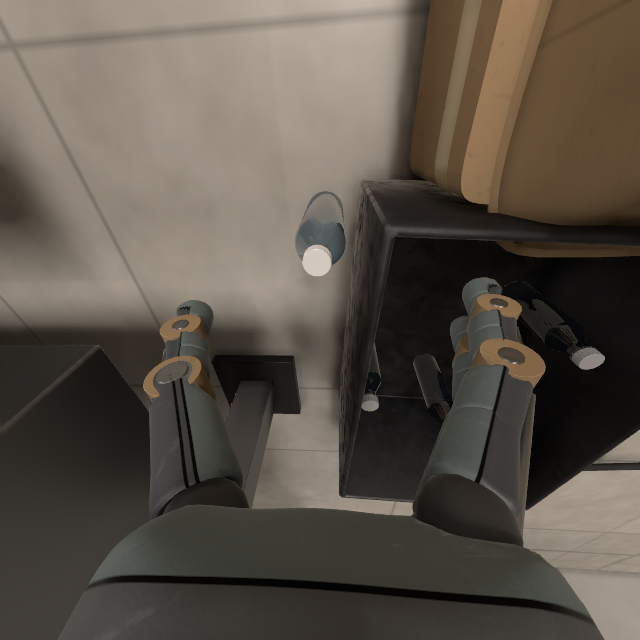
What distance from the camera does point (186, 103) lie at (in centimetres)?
41.8

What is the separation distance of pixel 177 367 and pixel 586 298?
25.58 inches

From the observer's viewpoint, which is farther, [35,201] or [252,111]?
[35,201]

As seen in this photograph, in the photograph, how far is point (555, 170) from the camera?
0.211 meters

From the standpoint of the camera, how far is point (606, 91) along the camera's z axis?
168 mm

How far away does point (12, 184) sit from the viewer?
1.664 ft

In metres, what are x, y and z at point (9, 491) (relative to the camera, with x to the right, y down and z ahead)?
(-0.094, 0.052, 0.076)

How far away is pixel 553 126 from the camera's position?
0.658ft

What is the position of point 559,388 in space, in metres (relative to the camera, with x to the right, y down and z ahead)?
(0.474, 0.136, 0.501)

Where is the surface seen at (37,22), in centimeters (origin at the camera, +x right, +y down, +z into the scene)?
(-41.6, -43.8, 37.2)

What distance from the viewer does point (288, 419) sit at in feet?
3.083

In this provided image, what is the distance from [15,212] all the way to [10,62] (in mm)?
278

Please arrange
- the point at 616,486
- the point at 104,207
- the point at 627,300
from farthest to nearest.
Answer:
the point at 616,486
the point at 104,207
the point at 627,300

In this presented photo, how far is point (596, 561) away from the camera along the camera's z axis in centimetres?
174.3

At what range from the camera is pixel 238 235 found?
0.543m

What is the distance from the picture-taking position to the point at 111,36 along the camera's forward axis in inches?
14.83

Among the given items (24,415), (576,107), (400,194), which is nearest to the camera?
(24,415)

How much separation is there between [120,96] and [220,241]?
0.865 feet

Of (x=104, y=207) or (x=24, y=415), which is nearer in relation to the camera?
(x=24, y=415)

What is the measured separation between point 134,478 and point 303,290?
51.5 centimetres

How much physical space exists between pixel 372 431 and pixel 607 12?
0.751m

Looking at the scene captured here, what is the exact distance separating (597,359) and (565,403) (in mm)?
146
